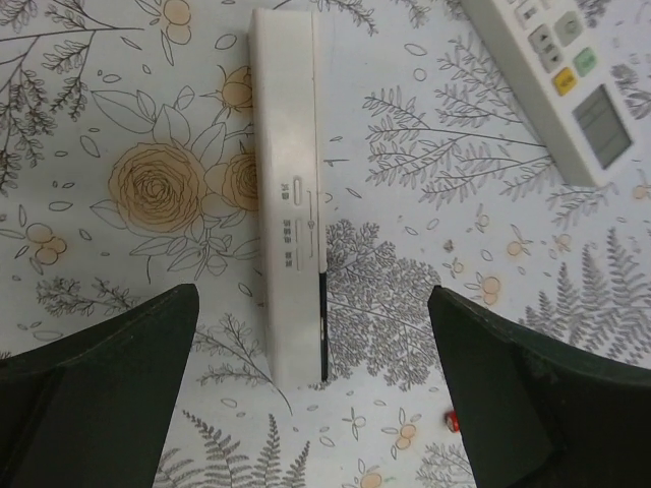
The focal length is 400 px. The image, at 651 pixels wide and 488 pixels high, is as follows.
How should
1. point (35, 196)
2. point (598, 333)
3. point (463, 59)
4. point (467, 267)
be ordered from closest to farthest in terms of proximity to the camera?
point (35, 196), point (463, 59), point (467, 267), point (598, 333)

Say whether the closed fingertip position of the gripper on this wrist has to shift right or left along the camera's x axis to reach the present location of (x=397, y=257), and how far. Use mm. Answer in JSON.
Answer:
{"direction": "right", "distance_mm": 42}

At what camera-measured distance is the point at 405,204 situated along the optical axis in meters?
0.199

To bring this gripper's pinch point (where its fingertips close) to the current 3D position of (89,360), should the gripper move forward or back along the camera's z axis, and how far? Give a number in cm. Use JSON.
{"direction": "back", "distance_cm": 6.9}

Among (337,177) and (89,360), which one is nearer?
(89,360)

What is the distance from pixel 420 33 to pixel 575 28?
69 millimetres

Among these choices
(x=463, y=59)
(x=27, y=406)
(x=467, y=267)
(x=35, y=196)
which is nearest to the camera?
(x=27, y=406)

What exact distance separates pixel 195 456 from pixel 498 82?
0.242 m

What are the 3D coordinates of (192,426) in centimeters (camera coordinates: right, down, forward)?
(-6.2, 8.9, 19.7)

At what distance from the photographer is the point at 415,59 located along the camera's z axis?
18.5 cm

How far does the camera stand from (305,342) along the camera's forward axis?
170 millimetres

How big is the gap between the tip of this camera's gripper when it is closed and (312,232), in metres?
0.027

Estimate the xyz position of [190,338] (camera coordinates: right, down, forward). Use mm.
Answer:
(-46, 33, 144)

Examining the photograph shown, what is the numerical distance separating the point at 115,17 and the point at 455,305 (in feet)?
0.545

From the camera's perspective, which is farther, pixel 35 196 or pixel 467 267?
pixel 467 267

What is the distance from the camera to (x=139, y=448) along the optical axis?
0.336 ft

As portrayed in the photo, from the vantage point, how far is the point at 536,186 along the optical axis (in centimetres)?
21.5

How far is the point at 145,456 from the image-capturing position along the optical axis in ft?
0.351

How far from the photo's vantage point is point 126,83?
16.1cm

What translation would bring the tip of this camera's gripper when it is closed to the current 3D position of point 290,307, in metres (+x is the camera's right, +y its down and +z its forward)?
(-0.010, 0.007, 0.016)

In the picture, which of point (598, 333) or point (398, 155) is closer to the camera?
point (398, 155)

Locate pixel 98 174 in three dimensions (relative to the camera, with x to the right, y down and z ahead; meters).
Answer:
(-0.091, -0.031, 0.165)

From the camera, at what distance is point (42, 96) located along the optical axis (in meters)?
0.155

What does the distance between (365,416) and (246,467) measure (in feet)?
0.225

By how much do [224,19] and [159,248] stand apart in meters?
0.101

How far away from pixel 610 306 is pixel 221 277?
0.236 meters

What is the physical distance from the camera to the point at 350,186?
0.191 metres
